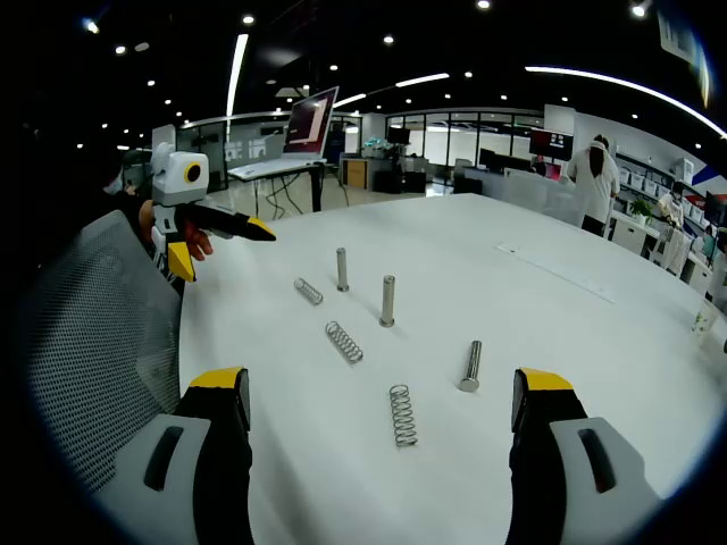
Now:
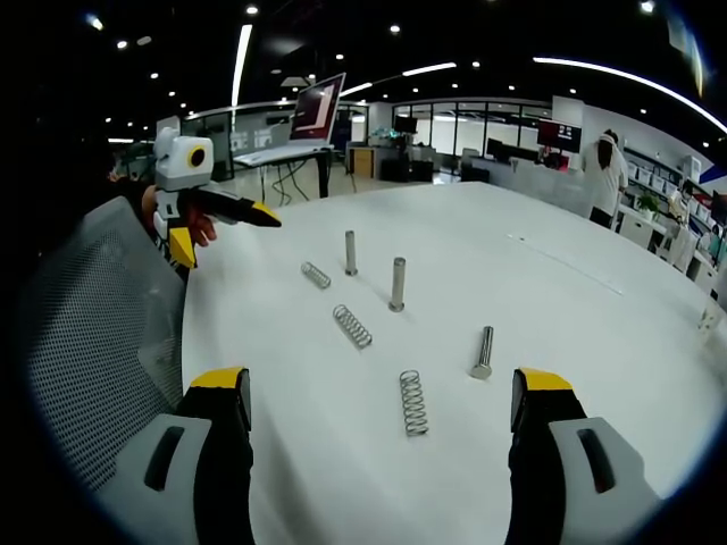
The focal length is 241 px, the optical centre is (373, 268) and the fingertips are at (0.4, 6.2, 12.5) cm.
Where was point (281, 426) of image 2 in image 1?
[280, 436]
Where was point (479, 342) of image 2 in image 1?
[468, 356]
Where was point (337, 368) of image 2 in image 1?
[330, 382]
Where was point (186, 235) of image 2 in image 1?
[184, 249]
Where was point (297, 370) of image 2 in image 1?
[292, 383]
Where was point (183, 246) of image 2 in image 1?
[181, 260]
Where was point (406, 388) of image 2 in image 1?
[395, 402]
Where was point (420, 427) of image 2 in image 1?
[410, 438]
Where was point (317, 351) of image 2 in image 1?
[310, 365]
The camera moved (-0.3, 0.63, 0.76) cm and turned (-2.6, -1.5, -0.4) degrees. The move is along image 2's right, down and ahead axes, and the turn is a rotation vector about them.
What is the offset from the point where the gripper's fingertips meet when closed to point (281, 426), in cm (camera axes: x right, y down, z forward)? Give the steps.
Same point in image 1: (280, 436)
Lens distortion: too large to triangulate
Depth by eye ≈ 13.6 cm
Right of the camera ≈ -6.6 cm
Down from the camera ≈ 11.3 cm
Offset = (right, down, depth) - fingertips = (-6.6, 11.3, 13.6) - (0.4, 6.2, 12.5) = (-7.0, 5.1, 1.1) cm
Between the fingers? no
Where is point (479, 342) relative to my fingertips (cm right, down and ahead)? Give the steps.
Same point in image 1: (468, 356)
Lens distortion: small
With the camera's turn undone = (468, 356) rotated by (2.6, 1.5, 0.4) degrees = (473, 345)
Parallax in x = 473 - 479 = -6 px, too small to triangulate
Depth by eye ≈ 20.9 cm
Right of the camera ≈ 10.3 cm
Down from the camera ≈ 7.1 cm
Offset = (right, down, depth) - fingertips = (10.3, 7.1, 20.9) - (0.4, 6.2, 12.5) = (9.9, 0.9, 8.4) cm
Between the fingers? no
